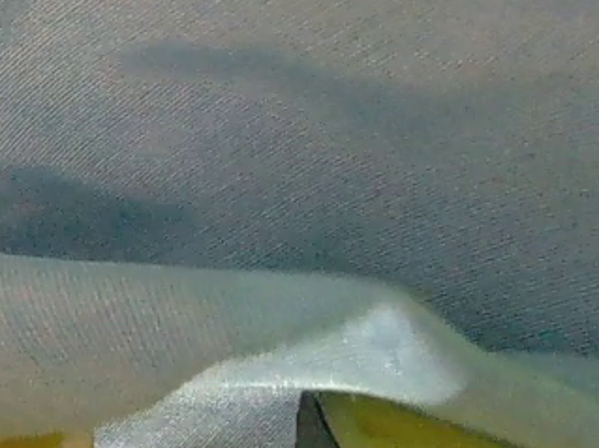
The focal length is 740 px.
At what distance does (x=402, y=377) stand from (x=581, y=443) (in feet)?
0.061

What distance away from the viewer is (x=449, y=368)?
78 mm

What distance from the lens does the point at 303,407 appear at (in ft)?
0.302

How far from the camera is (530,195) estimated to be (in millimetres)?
107

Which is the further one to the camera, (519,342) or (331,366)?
(519,342)

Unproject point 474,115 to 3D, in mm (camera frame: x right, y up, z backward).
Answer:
(24, 15, -107)

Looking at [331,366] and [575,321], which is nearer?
[331,366]

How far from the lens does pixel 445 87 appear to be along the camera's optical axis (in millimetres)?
106

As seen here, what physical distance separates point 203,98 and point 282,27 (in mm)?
16

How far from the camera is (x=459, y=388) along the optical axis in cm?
7.8

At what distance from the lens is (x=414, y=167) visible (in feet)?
0.354

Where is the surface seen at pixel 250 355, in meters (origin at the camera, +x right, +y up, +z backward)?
(-0.005, -0.013, -0.075)

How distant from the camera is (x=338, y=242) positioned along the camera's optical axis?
10.9cm

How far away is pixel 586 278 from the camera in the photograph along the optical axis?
10.8 centimetres

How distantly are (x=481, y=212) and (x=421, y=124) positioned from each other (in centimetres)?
1.5

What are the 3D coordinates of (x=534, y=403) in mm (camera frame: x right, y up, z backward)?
(23, -18, -80)

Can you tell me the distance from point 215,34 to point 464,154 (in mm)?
39

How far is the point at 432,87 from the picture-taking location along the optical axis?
10.6cm

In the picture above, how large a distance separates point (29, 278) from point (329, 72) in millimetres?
52

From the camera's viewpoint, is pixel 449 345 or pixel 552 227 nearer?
pixel 449 345
